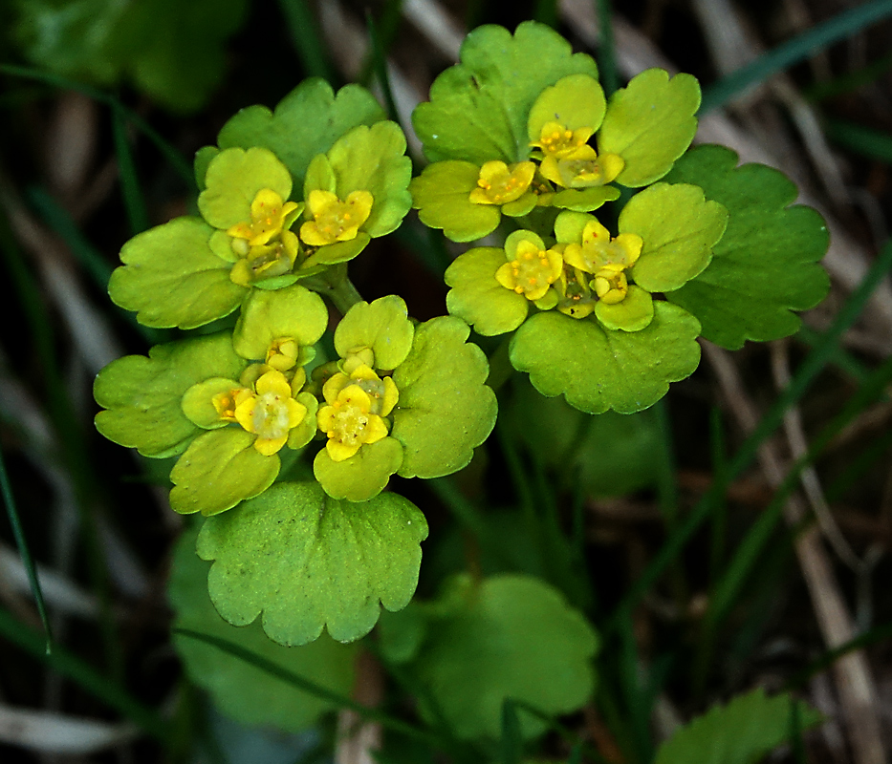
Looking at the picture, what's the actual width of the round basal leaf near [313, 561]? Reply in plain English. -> Just about 1.8 cm.
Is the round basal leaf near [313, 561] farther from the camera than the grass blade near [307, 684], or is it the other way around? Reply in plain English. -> The grass blade is further away.
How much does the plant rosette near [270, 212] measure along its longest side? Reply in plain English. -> It measures roughly 2.9 cm.
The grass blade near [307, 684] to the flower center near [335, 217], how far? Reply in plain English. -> Roughly 4.8 cm in a straight line.
